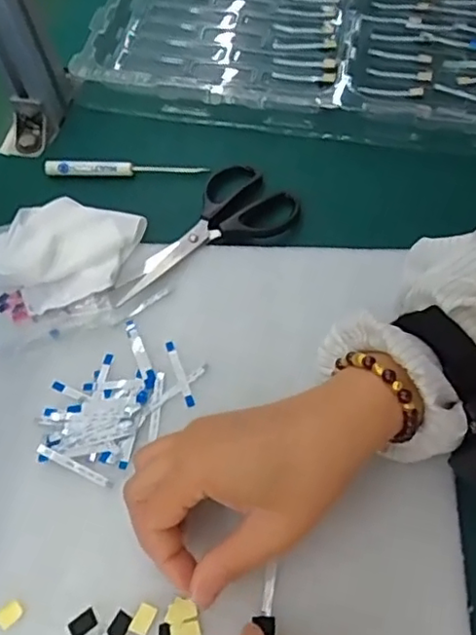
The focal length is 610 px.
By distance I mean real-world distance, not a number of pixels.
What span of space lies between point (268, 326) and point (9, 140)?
11.46 inches

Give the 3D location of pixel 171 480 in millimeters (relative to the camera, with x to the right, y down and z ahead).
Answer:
(-33, 83, 315)

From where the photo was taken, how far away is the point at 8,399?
1.324ft

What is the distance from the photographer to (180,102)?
21.29 inches

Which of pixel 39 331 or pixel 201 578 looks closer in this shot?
pixel 201 578

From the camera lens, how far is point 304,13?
0.601m

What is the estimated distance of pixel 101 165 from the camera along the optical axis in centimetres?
50.8

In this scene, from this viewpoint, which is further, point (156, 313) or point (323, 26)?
point (323, 26)

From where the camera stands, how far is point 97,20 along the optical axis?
1.918 ft

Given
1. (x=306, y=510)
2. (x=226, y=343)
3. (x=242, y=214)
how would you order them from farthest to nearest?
(x=242, y=214) → (x=226, y=343) → (x=306, y=510)

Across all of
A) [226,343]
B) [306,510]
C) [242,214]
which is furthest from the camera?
[242,214]

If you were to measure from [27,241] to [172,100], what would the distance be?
190 mm

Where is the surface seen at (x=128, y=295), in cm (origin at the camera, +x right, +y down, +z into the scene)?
(-7.5, -1.5, 43.4)

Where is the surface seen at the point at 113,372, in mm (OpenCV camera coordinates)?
(-80, 36, 409)

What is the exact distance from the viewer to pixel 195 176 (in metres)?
0.508

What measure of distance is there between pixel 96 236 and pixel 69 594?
0.240 metres

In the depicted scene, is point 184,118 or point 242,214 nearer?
point 242,214

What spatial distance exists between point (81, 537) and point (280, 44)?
470 millimetres

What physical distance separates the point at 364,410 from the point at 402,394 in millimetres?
22

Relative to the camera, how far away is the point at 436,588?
0.331 meters

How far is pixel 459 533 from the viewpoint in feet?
1.112

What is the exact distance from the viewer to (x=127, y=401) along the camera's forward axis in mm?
396

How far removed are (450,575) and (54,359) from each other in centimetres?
27.7
